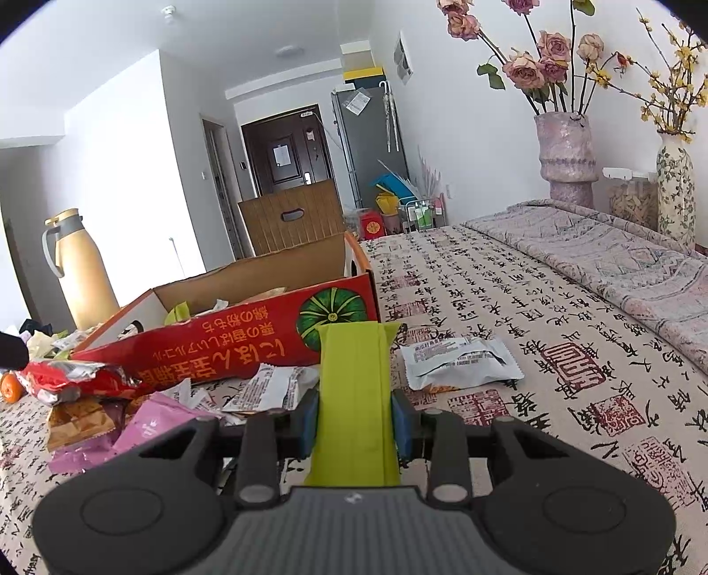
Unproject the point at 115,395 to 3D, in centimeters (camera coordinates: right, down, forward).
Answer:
(-20.7, 6.5, 22.3)

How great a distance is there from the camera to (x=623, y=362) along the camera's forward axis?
177mm

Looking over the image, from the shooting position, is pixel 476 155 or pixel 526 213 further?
pixel 476 155

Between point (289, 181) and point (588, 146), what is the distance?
14.902 ft

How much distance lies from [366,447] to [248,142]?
199.52 inches

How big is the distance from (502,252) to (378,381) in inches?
16.02

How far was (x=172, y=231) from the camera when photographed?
2.524 m

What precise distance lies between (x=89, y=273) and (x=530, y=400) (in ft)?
2.853

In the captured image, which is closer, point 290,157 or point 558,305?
point 558,305

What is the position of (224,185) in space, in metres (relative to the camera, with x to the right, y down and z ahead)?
(-1.571, -1.606, 3.494)

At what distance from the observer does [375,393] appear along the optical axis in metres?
0.132

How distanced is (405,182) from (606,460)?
2.440m

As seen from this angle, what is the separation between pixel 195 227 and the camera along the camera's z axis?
8.508 feet

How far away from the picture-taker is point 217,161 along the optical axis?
133.02 inches

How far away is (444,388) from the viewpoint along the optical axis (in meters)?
0.209

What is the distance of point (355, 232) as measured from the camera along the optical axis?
198.9 centimetres

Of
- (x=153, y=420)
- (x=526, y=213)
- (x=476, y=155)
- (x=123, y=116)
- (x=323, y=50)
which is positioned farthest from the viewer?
(x=323, y=50)

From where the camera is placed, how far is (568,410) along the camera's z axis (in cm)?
16.1

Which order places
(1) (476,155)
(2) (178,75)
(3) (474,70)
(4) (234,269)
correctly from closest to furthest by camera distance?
(4) (234,269) → (3) (474,70) → (1) (476,155) → (2) (178,75)

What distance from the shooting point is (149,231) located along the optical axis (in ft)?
8.183

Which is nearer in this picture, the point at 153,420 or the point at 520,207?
the point at 153,420

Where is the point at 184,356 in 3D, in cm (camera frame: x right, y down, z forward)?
(-14.9, 3.2, 25.9)

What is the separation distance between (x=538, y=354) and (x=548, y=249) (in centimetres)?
24.4
